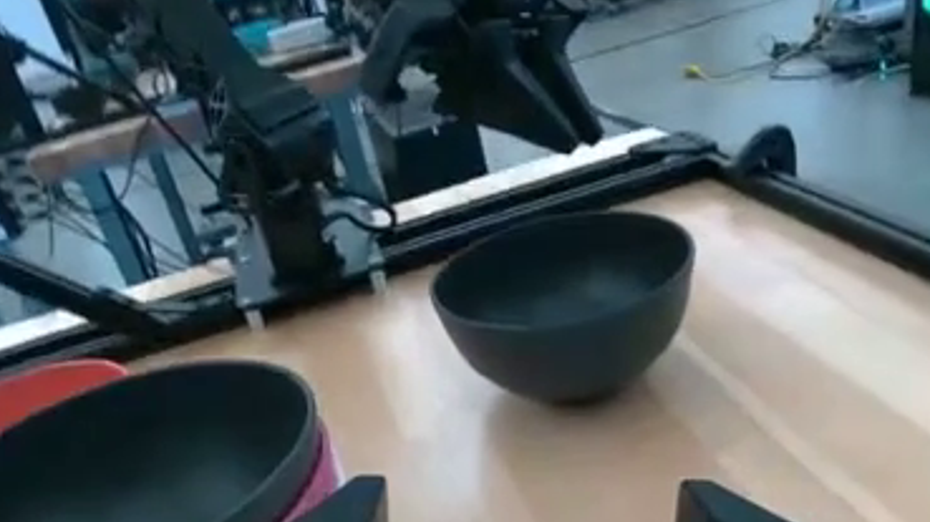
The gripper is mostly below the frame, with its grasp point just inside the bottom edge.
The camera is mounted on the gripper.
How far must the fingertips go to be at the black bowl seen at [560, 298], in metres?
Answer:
Approximately 0.428 meters
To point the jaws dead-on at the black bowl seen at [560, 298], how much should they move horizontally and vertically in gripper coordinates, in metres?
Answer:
Right: 0.049 meters / down: 0.079 meters
